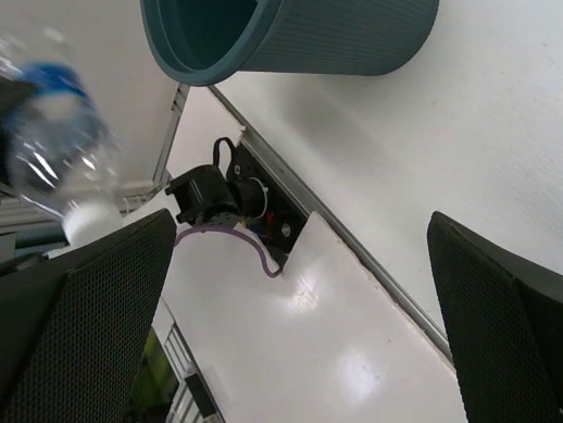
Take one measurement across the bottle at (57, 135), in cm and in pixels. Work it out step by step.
Real span ≈ 6.9 cm
Opposite edges: (8, 143), (108, 128)
Span in the image = √((108 − 8)² + (143 − 128)²) = 101 px
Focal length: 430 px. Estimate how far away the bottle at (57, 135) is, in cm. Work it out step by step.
Distance from the camera = focal length × real span ÷ span in the image = 430 × 6.9 ÷ 101 = 29.4 cm
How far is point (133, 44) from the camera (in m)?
0.743
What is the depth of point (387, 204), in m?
0.523
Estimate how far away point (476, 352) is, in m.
0.102
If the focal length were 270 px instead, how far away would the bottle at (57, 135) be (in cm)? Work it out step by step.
Distance from the camera = focal length × real span ÷ span in the image = 270 × 6.9 ÷ 101 = 18.4 cm
